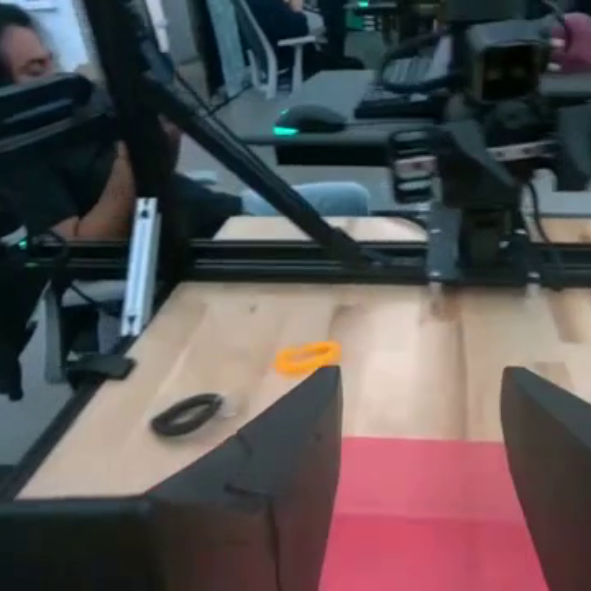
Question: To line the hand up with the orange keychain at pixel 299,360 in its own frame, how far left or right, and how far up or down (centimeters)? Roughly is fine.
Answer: 8 centimeters left and 17 centimeters down.

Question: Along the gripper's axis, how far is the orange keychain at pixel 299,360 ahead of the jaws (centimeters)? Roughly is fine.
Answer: Roughly 35 centimeters.

